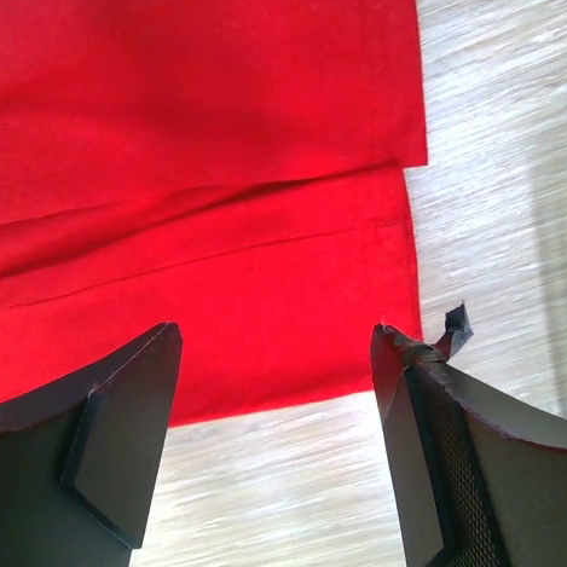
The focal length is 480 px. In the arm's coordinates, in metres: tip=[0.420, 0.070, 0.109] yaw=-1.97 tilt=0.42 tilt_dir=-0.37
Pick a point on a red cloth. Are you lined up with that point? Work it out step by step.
Red cloth: at (126, 158)
Spot straight below the gripper: (279, 231)
Offset right in the image ≈ -0.069 m
Offset up in the image ≈ 0.036 m
Image right, in the arm's axes = (cos(yaw), sin(yaw)) = (cos(-1.97), sin(-1.97)) = (-0.389, -0.921)
Image up, in the arm's axes = (-sin(yaw), cos(yaw)) = (0.921, -0.389)
Move = offset right × image right + offset up × image up = -0.069 × (-0.389, -0.921) + 0.036 × (0.921, -0.389) = (0.060, 0.050) m
Target = tip + move = (0.420, 0.070) + (0.060, 0.050) = (0.480, 0.120) m
Length of the move = √(0.060² + 0.050²) = 0.078 m
Lined up (within 0.02 m)? 0.078 ≥ 0.02, so no
